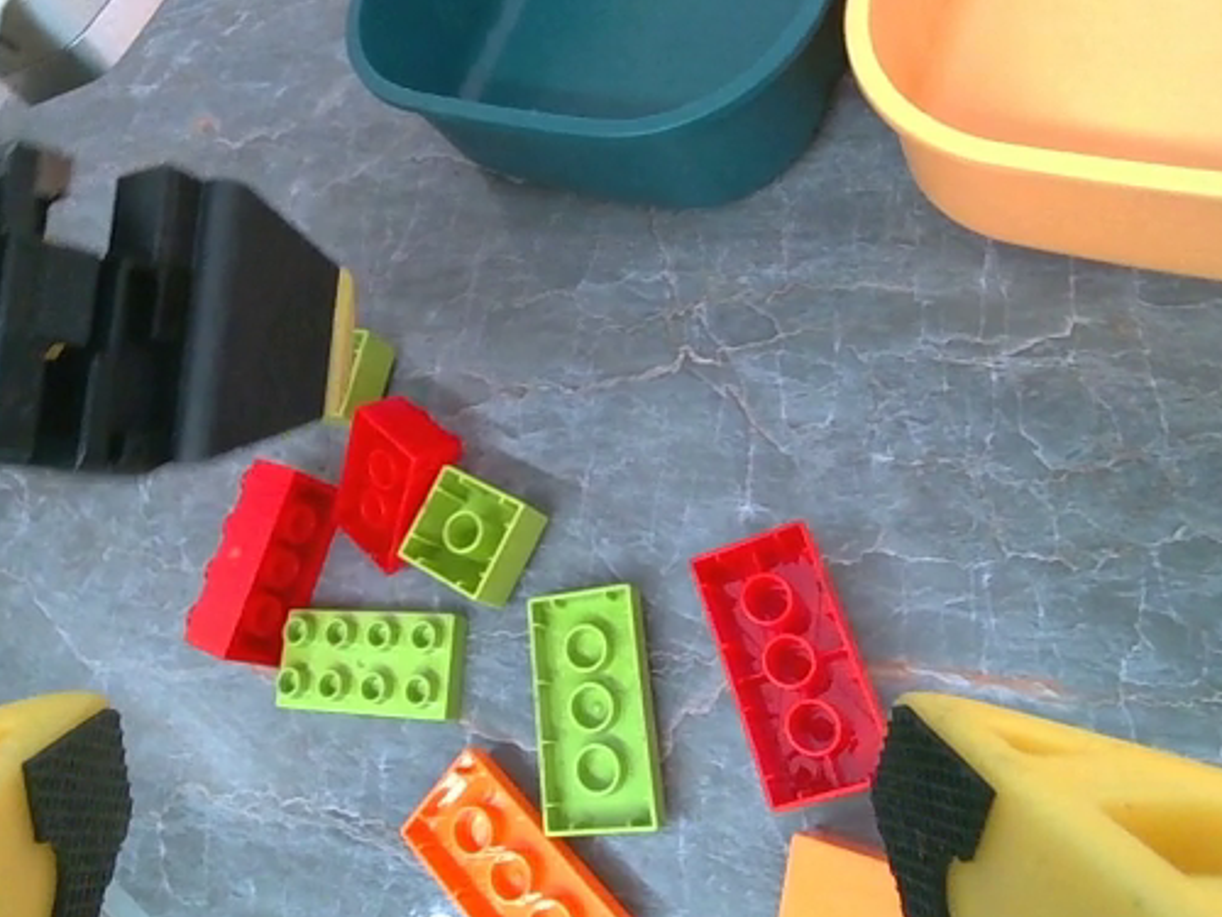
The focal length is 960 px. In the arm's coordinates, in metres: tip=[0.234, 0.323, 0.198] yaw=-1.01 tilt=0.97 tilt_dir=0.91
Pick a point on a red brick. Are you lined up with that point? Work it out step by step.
Red brick: pixel (785, 661)
Where the gripper would land if lowered vertically: (810, 780)
Error right in the picture ≈ -0.003 m
Error up in the picture ≈ 0.028 m
Picture right, in the arm's axes = (cos(yaw), sin(yaw)) = (cos(-1.01), sin(-1.01)) = (0.532, -0.847)
Picture up, in the arm's axes = (-sin(yaw), cos(yaw)) = (0.847, 0.532)
Move = error right · picture right + error up · picture up = -0.003 · (0.532, -0.847) + 0.028 · (0.847, 0.532) = (0.022, 0.017) m
Target = tip + move = (0.234, 0.323) + (0.022, 0.017) = (0.256, 0.340) m
Distance to move = √(0.022² + 0.017²) = 0.028 m
Lined up (within 0.02 m)? 0.028 ≥ 0.02, so no
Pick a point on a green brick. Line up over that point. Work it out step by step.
Green brick: pixel (590, 707)
Where the gripper would land if lowered vertically: (810, 780)
Error right in the picture ≈ -0.060 m
Error up in the picture ≈ 0.020 m
Picture right, in the arm's axes = (cos(yaw), sin(yaw)) = (cos(-1.01), sin(-1.01)) = (0.532, -0.847)
Picture up, in the arm's axes = (-sin(yaw), cos(yaw)) = (0.847, 0.532)
Move = error right · picture right + error up · picture up = -0.060 · (0.532, -0.847) + 0.020 · (0.847, 0.532) = (-0.015, 0.061) m
Target = tip + move = (0.234, 0.323) + (-0.015, 0.061) = (0.219, 0.384) m
Distance to move = √((-0.015)² + 0.061²) = 0.063 m
Lined up before the move (within 0.02 m)? 0.063 ≥ 0.02, so no
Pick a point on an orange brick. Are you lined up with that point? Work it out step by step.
Orange brick: pixel (512, 859)
Where the gripper would land if lowered vertically: (810, 780)
Error right in the picture ≈ -0.084 m
Error up in the picture ≈ -0.018 m
Picture right, in the arm's axes = (cos(yaw), sin(yaw)) = (cos(-1.01), sin(-1.01)) = (0.532, -0.847)
Picture up, in the arm's axes = (-sin(yaw), cos(yaw)) = (0.847, 0.532)
Move = error right · picture right + error up · picture up = -0.084 · (0.532, -0.847) + (-0.018) · (0.847, 0.532) = (-0.060, 0.062) m
Target = tip + move = (0.234, 0.323) + (-0.060, 0.062) = (0.174, 0.385) m
Distance to move = √((-0.060)² + 0.062²) = 0.086 m
Lined up (within 0.02 m)? 0.086 ≥ 0.02, so no
